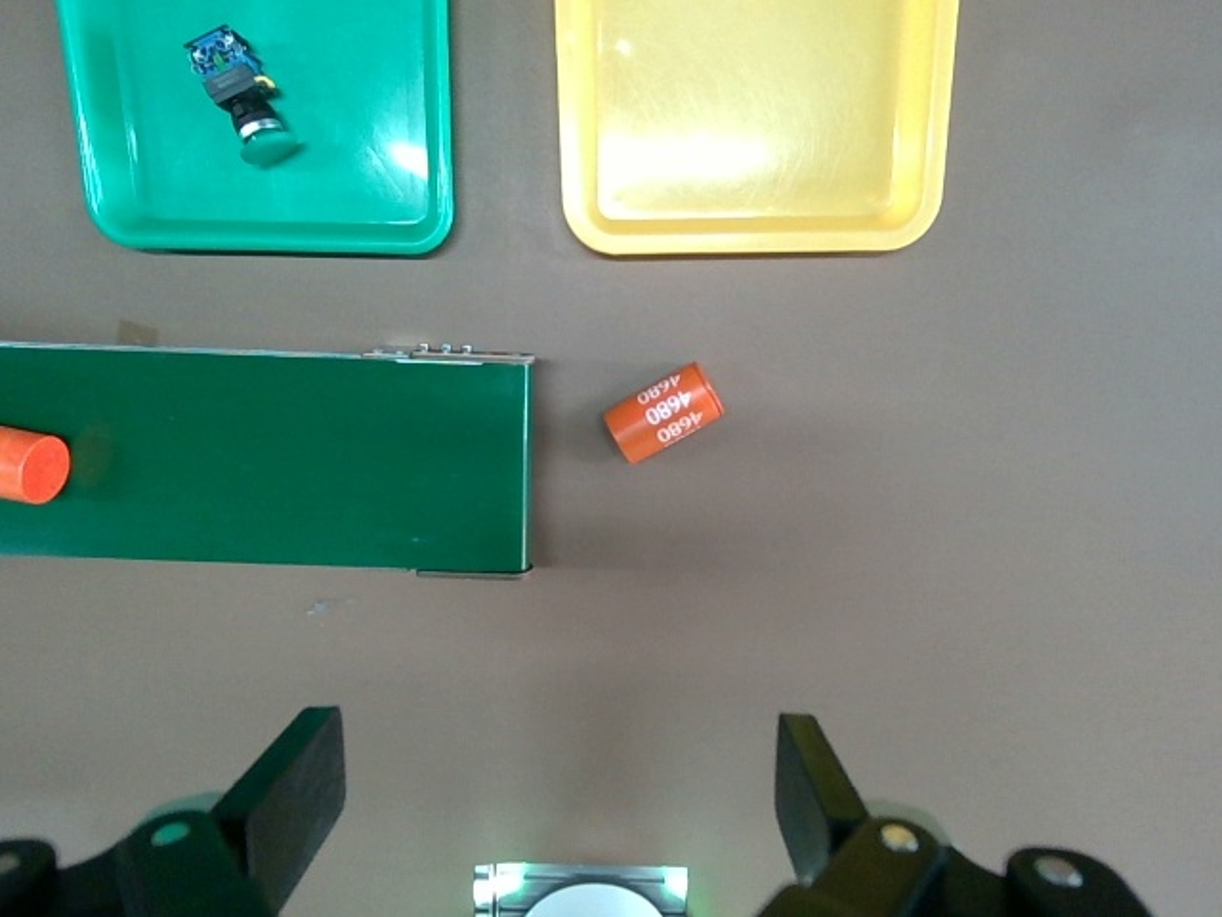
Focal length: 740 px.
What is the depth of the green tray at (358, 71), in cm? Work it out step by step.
Actual span ≈ 25.2 cm
Opposite edges: (77, 127), (449, 127)
Span in the image = 449 − 77 = 372 px
Depth = focal length × actual span / span in the image = 740 × 25.2 / 372 = 50.1 cm
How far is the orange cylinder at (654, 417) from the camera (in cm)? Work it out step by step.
Actual span ≈ 8.0 cm
Opposite edges: (614, 440), (712, 386)
Span in the image = √((712 − 614)² + (440 − 386)²) = 112 px
Depth = focal length × actual span / span in the image = 740 × 8.0 / 112 = 52.9 cm
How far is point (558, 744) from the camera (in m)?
0.648
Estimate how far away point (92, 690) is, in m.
0.628
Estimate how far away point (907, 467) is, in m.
0.589
